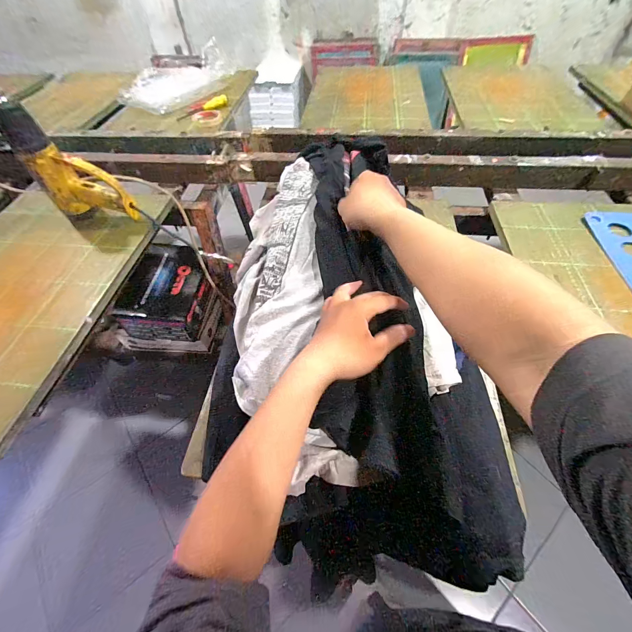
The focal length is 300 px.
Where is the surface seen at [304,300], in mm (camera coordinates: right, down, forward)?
(-14, -20, 378)

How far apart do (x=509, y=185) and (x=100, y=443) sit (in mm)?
1682

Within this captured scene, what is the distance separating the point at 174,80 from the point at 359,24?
1710mm

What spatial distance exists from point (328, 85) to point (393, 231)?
1.046m

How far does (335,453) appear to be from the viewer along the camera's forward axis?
0.286m

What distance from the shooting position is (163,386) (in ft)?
4.445

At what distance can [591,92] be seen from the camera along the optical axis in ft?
3.328

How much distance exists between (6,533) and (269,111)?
8.905 ft

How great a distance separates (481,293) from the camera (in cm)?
22.0

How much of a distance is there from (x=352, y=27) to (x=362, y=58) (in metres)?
0.181

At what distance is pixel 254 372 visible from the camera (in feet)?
1.116

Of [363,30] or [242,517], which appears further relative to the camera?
[363,30]

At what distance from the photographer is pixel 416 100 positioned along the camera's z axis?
0.951 meters

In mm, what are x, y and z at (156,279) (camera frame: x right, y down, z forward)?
(-546, -126, 1020)

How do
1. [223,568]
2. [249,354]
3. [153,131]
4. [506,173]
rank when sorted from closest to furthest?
[223,568], [249,354], [506,173], [153,131]

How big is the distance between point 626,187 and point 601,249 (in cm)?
26.5

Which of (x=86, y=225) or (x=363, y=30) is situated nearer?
(x=86, y=225)

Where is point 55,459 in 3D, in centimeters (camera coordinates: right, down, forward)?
(-108.2, 59.4, 123.7)

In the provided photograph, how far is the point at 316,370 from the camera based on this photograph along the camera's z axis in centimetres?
25.5

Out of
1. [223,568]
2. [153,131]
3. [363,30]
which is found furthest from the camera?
[363,30]

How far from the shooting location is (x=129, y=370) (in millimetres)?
1294

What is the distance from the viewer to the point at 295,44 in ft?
6.916

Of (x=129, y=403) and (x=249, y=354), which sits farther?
(x=129, y=403)
